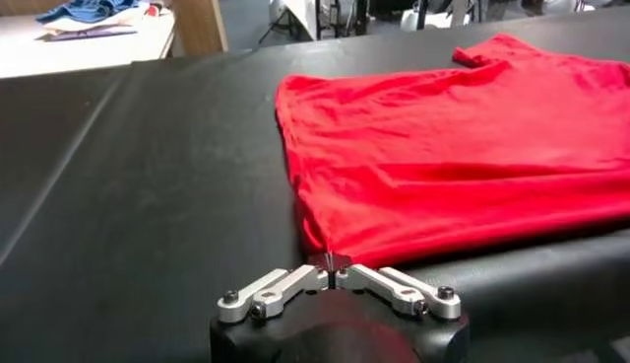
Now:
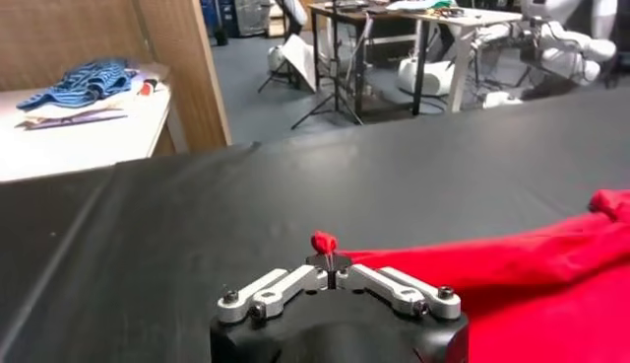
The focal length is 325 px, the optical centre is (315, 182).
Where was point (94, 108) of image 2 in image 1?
[106, 22]
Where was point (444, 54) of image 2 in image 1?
[446, 7]
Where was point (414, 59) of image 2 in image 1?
[417, 9]
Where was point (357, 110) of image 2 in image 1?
hidden
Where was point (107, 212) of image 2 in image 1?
[129, 91]
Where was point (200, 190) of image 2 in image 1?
[206, 78]
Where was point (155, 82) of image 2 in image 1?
[160, 6]
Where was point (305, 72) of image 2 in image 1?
[306, 21]
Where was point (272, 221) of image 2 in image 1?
[266, 95]
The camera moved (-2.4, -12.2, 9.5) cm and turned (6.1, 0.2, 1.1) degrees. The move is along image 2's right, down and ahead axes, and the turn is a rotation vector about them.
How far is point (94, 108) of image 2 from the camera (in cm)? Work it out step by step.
In image 1: (106, 22)
Lens distortion: small
Corrected for the turn = (106, 22) rotated by (-6.1, -0.2, -1.1) degrees = (111, 66)
Disparity in y = 66 - 108 = -42 px
Pixels from centre = 66 - 182 = -116 px
Depth = (focal length * move down - pixels from centre * move ahead) / disparity = (325 * (-12.2) - (-116) * 9.5) / (-42) = (-3965 - (-1102)) / (-42) = -2863 / (-42) = 68.2 cm
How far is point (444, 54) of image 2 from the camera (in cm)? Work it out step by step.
In image 1: (446, 7)
Lens distortion: small
Corrected for the turn = (446, 7) rotated by (-6.1, -0.2, -1.1) degrees = (435, 47)
Disparity in x = 435 - 444 = -9 px, too small to triangulate
Estimated depth ~ 282.4 cm
